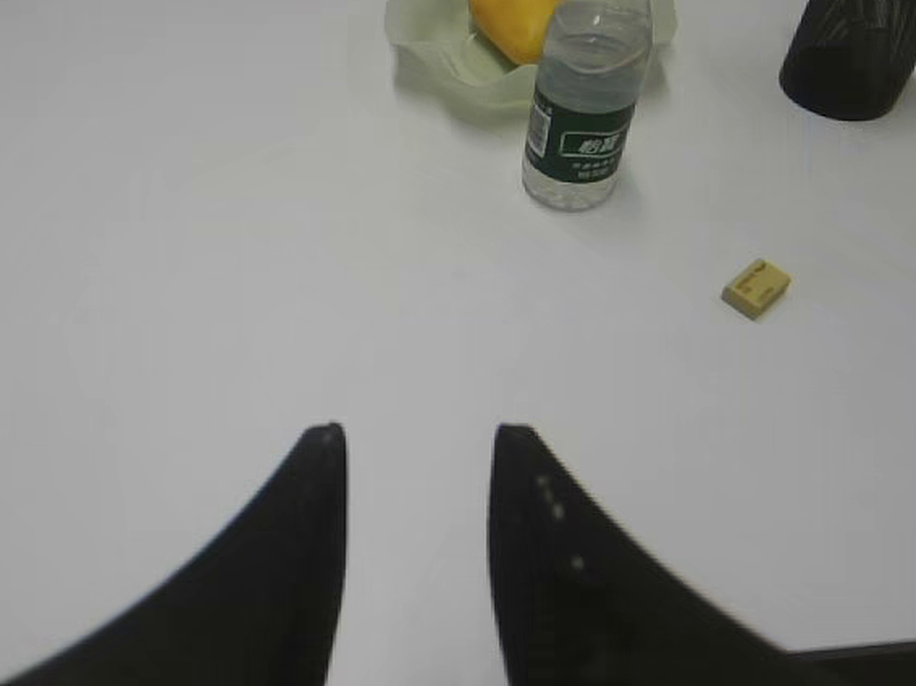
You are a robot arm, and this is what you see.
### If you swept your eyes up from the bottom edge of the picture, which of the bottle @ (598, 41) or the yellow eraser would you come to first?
The yellow eraser

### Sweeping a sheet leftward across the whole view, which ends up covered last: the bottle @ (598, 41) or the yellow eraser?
The bottle

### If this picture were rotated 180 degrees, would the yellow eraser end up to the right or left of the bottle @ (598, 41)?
Left

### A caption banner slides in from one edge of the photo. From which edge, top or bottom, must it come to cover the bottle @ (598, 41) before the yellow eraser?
Top

